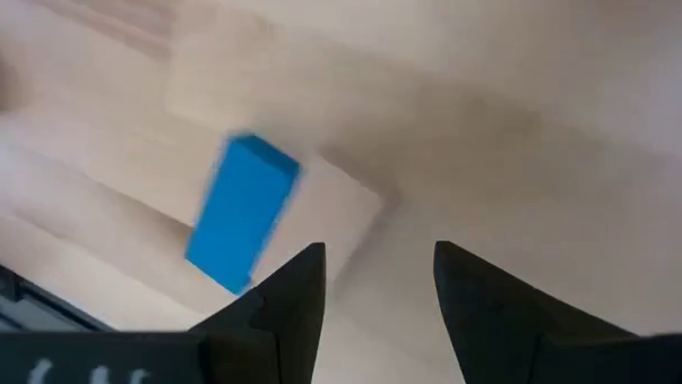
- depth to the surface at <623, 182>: 4 inches
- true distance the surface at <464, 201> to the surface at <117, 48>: 6 inches
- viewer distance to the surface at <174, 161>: 6 inches
